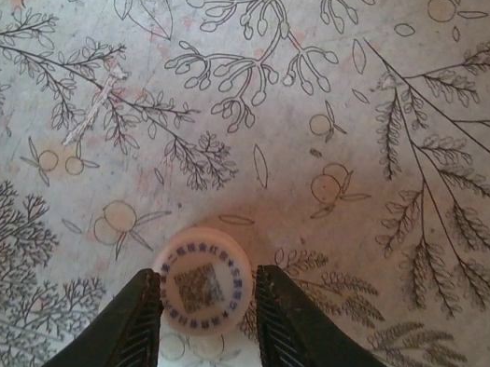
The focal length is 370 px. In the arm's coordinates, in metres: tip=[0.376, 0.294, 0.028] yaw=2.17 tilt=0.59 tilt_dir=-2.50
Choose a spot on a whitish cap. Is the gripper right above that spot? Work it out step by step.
Whitish cap: at (203, 292)
Spot straight below the gripper: (209, 281)
Error right in the image: about -0.001 m
Error up in the image: about -0.004 m
Image right, in the arm's axes = (cos(yaw), sin(yaw)) = (cos(2.17), sin(2.17)) = (-0.564, 0.826)
Image up, in the arm's axes = (-sin(yaw), cos(yaw)) = (-0.826, -0.564)
Move = error right * image right + error up * image up = -0.001 * (-0.564, 0.826) + (-0.004) * (-0.826, -0.564) = (0.004, 0.001) m
Goal = tip + move = (0.376, 0.294) + (0.004, 0.001) = (0.380, 0.295) m
Length of the move = sqrt(0.004^2 + 0.001^2) = 0.004 m
Lined up (within 0.02 m)? 0.004 < 0.02, so yes
